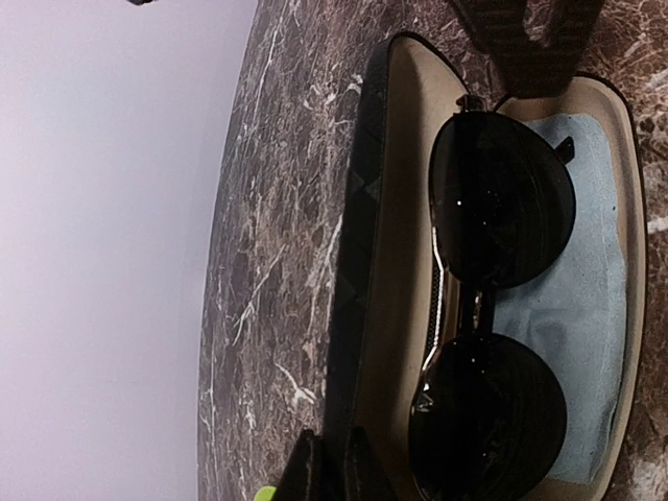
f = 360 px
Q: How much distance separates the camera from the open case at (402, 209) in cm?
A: 9.6
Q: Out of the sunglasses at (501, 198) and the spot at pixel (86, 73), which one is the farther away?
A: spot at pixel (86, 73)
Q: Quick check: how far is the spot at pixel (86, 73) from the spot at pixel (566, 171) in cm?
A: 62.4
